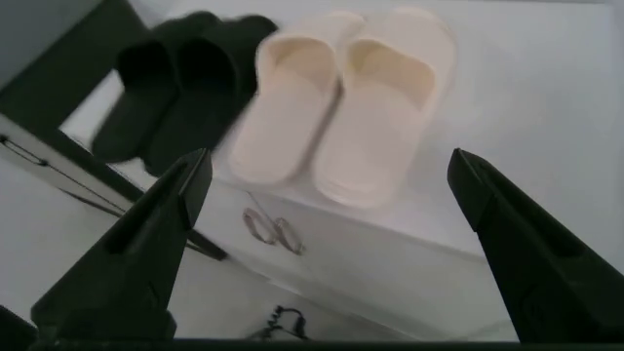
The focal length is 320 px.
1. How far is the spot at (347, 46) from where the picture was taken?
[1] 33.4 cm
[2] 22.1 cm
1
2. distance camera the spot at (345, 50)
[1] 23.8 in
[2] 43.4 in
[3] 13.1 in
3
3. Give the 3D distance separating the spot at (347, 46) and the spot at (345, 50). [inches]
0.2 in
